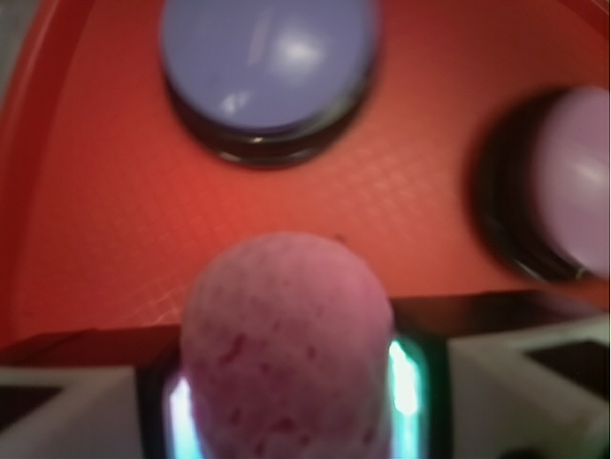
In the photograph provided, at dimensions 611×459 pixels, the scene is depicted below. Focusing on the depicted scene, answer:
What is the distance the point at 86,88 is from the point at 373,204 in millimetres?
162

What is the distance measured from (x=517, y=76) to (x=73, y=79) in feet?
0.77

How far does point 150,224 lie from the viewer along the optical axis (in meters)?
0.16

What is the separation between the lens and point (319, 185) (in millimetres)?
156

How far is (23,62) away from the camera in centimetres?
13.9

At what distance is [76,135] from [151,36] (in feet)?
0.21

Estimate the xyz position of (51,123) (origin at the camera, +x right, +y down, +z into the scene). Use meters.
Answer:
(-0.127, -0.058, 0.157)

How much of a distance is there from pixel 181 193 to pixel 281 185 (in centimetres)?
5.0

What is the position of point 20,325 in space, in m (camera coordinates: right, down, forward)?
(-0.149, 0.050, 0.161)

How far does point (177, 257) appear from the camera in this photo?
0.520 feet

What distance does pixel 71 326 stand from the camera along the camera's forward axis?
0.529ft

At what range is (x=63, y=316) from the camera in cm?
16.2

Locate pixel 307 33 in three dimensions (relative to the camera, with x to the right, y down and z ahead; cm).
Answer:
(0.7, -7.8, 11.9)

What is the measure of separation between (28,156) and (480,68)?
239mm

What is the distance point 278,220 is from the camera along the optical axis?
0.514 feet

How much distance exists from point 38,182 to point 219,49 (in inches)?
4.77

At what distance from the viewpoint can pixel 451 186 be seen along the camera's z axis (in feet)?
0.51

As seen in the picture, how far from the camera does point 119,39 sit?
0.16m
